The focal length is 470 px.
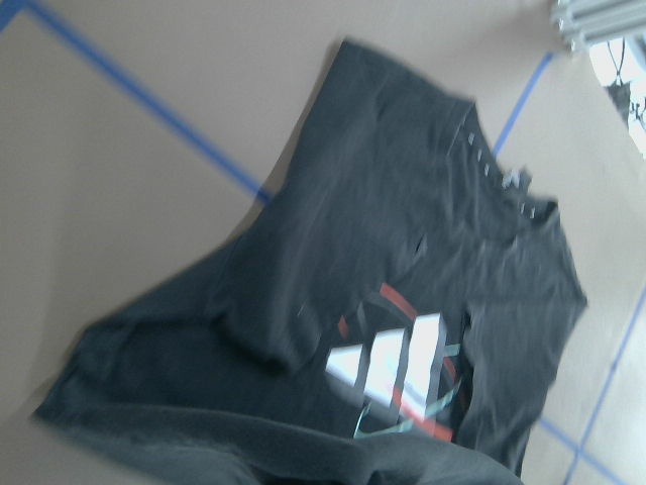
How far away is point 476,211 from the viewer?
50.9cm

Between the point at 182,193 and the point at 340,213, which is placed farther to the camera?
the point at 340,213

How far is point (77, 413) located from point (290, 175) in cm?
23.3

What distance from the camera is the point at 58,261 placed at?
0.311 meters

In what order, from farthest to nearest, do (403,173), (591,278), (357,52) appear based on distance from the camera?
(591,278)
(403,173)
(357,52)

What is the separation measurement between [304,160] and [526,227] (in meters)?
0.302

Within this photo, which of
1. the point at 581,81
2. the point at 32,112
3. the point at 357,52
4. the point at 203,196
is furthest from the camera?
the point at 581,81

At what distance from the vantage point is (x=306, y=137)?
0.393 m

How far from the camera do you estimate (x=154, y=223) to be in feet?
1.113

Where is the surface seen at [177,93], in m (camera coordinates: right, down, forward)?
(-0.106, -0.110, 0.340)

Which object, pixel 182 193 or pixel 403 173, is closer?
pixel 182 193

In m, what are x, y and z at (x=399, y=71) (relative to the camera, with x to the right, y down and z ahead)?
(0.070, -0.161, 0.435)

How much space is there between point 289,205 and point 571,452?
555 mm

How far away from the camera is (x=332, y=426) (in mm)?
424

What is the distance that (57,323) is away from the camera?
0.314 metres

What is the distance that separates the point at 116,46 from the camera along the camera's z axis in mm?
317

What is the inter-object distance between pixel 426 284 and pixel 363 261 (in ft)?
0.275

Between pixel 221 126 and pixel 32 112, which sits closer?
pixel 32 112

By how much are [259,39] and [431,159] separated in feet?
0.660

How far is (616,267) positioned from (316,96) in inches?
20.65

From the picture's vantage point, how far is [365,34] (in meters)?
0.419

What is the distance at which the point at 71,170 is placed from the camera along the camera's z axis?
0.310m

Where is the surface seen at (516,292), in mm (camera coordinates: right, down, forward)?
(226, 55, 549)
